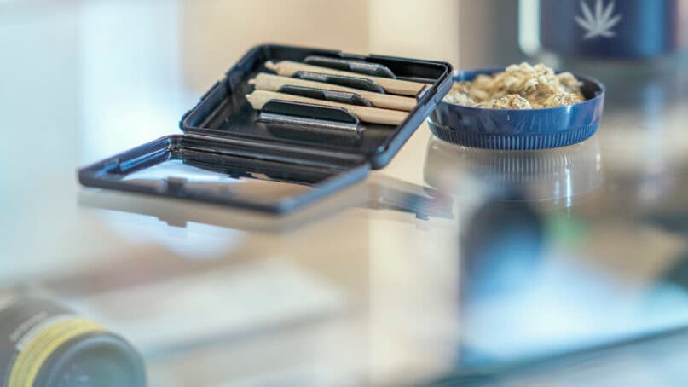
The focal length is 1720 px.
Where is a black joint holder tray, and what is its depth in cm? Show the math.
Location: (269, 139)
Edges: (83, 183), (450, 87)
Apparent size = √((450 - 83)² + (183 - 87)²) = 379 px
Real size ≈ 11.3 cm
Depth = focal length × real size / apparent size = 1720 × 11.3 / 379 = 51.3 cm
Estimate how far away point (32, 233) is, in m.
0.498
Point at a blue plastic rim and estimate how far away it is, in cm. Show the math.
Location: (518, 121)
Edges: (428, 124), (601, 116)
Apparent size = √((601 - 428)² + (124 - 116)²) = 173 px
Real size ≈ 5.5 cm
Depth = focal length × real size / apparent size = 1720 × 5.5 / 173 = 54.7 cm
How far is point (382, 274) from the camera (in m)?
0.471
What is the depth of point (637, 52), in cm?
64.1
